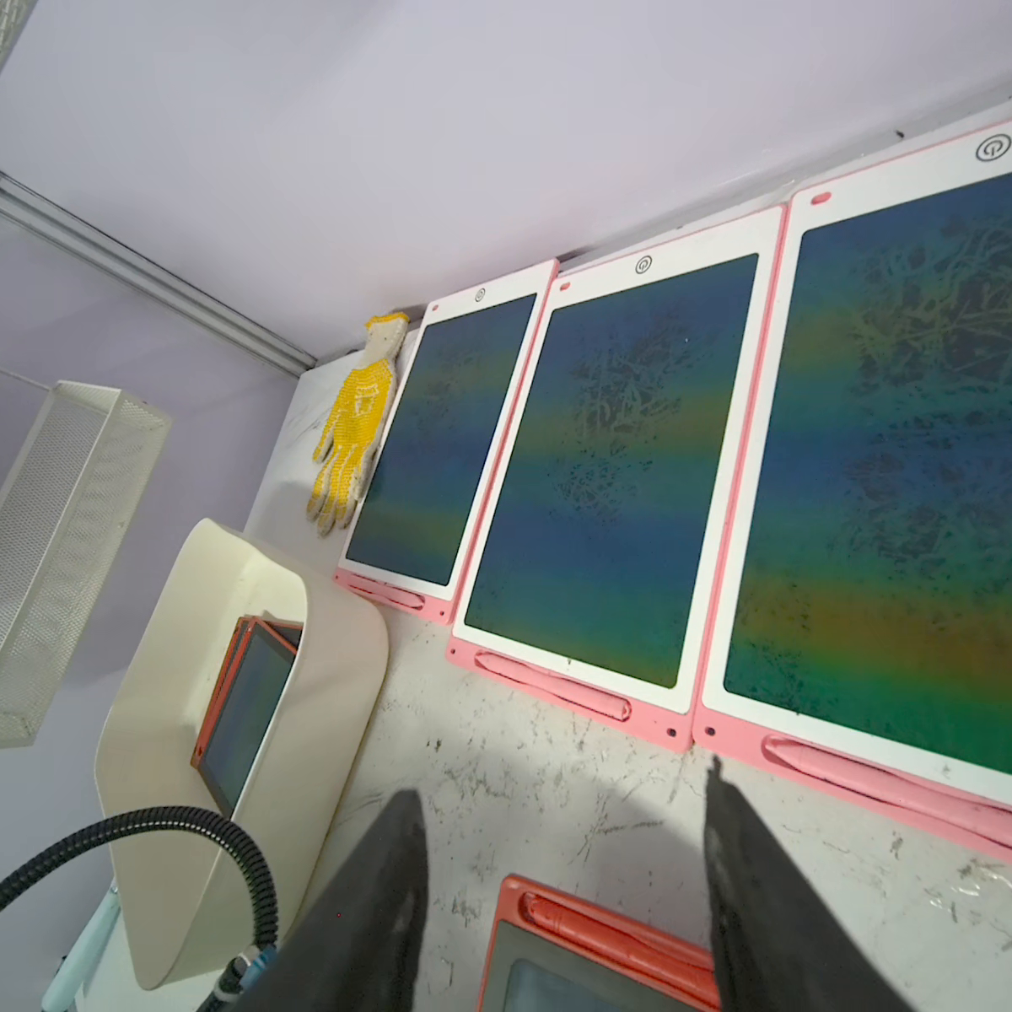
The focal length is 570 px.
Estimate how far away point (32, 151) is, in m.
0.575
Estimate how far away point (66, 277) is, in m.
0.673
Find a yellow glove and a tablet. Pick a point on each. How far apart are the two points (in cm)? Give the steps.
Yellow glove: pixel (350, 440), depth ≈ 61.2 cm
Tablet: pixel (406, 550), depth ≈ 46.8 cm
Offset across the image ≈ 13.8 cm
Depth offset = 61.2 - 46.8 = 14.4 cm
Distance = √(offset across the image² + depth offset²) = √(13.8² + 14.4²) = 19.9 cm
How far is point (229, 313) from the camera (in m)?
0.776
